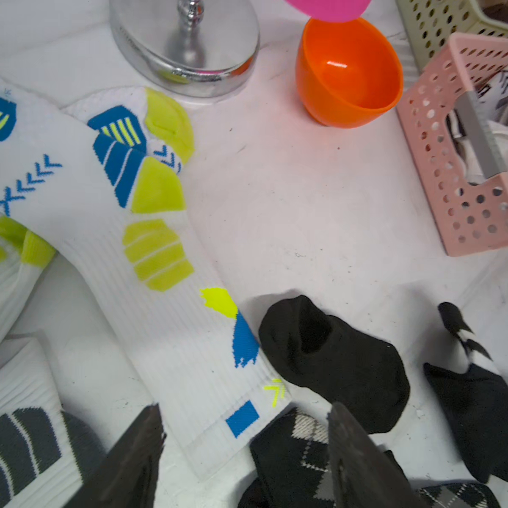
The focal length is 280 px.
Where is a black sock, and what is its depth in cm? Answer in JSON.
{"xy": [323, 355], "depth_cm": 22.2}
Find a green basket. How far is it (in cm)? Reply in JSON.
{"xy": [433, 18], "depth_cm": 36.4}
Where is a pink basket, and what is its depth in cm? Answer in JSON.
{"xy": [481, 219], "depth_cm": 28.0}
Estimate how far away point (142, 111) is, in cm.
24.7
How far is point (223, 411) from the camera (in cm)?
21.7
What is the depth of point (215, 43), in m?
0.27
